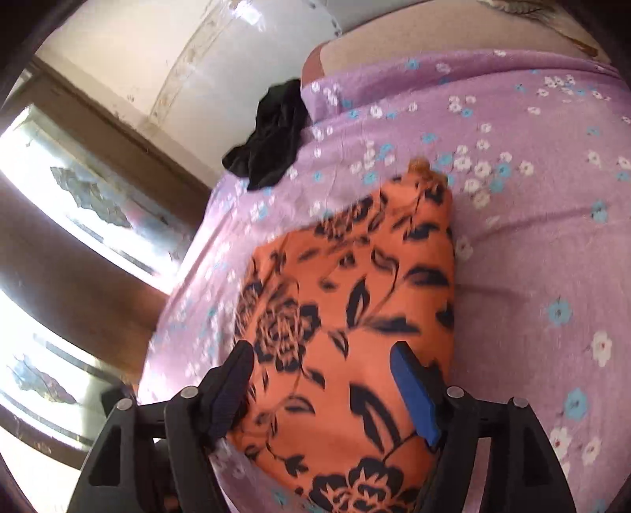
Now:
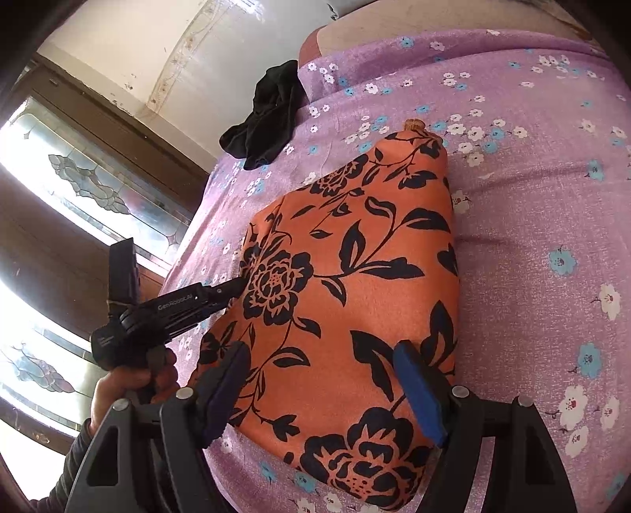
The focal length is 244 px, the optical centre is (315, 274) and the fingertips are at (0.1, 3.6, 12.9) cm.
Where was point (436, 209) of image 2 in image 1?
[437, 264]
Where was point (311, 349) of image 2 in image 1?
[317, 399]
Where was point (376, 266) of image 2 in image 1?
[378, 323]
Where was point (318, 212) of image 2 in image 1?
[324, 260]
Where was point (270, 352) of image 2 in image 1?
[282, 398]
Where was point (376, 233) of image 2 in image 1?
[380, 289]
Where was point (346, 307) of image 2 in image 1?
[349, 361]
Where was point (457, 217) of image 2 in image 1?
[461, 266]
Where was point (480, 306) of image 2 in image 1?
[476, 356]
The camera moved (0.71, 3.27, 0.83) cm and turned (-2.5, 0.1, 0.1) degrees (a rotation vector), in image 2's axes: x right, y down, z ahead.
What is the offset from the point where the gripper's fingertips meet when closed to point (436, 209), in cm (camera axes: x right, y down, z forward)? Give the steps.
In image 1: (437, 264)
Lens distortion: too large to triangulate
Estimated depth: about 14.8 cm
Right of the camera: about 8.3 cm
Down from the camera: about -4.4 cm
Offset = (right, down, depth) - fingertips = (8.3, -4.4, 14.8) - (0.1, 3.6, 12.9) = (8.2, -8.0, 1.9) cm
Between the fingers? no
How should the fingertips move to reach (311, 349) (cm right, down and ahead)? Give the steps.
In image 1: (317, 399)
Lens distortion: too large to triangulate
Estimated depth: about 16.4 cm
Right of the camera: about -0.3 cm
Down from the camera: about 5.2 cm
Offset = (right, down, depth) - fingertips = (-0.3, 5.2, 16.4) - (0.1, 3.6, 12.9) = (-0.4, 1.6, 3.5) cm
Between the fingers? no
